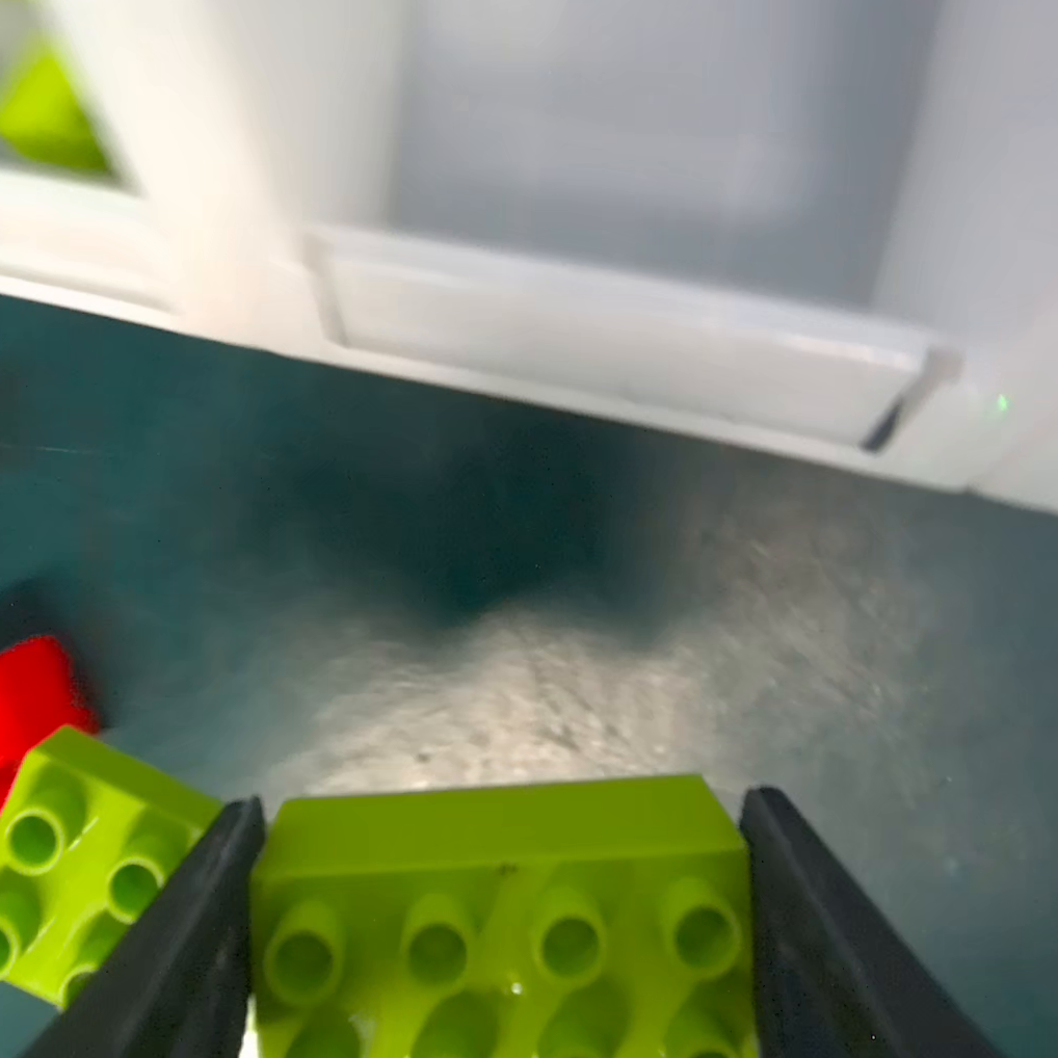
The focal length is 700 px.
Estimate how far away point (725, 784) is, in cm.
15.6
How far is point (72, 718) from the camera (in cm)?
17.4
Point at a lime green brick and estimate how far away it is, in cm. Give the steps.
Position in the image: (506, 942)
Edges: (255, 962), (749, 940)
Span in pixels = sqrt((749 - 255)^2 + (962 - 940)^2) = 494 px
True span ≈ 5.5 cm
Distance from the camera = focal length * true span / span in pixels = 700 * 5.5 / 494 = 7.8 cm
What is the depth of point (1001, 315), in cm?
9.3
